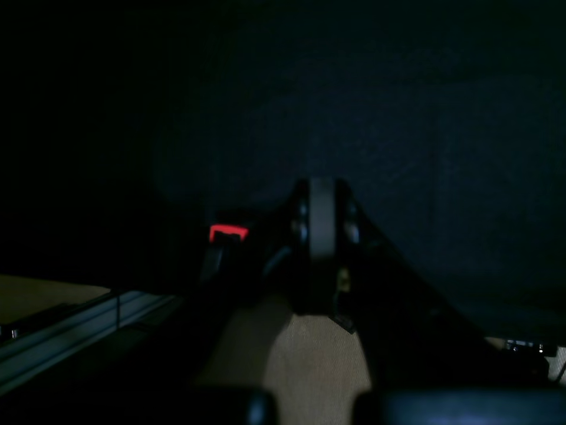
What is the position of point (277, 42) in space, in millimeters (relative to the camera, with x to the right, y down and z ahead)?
(-3, -120, 230)

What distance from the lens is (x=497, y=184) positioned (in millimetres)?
183

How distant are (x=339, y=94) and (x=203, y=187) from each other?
127 mm

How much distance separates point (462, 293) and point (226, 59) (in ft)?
0.77

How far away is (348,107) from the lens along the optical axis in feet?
0.70

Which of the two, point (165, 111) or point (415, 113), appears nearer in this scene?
point (415, 113)

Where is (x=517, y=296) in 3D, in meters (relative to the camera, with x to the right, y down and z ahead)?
(0.146, 0.052, 0.182)

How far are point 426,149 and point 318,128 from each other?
7.4 centimetres

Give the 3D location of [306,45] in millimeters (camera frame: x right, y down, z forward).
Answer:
(17, -115, 222)

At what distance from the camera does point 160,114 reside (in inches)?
10.73

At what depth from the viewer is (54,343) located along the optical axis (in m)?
0.50

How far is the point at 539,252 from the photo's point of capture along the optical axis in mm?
177

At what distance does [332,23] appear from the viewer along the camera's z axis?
21.4 centimetres

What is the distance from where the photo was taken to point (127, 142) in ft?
0.94

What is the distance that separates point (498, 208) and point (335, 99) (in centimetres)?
12.7

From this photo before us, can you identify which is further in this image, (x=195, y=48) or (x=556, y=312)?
(x=195, y=48)

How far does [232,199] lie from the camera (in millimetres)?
253

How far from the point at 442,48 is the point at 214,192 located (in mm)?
188

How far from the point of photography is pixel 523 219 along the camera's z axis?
0.18 meters

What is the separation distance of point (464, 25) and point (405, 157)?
8.5cm

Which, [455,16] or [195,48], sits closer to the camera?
[455,16]
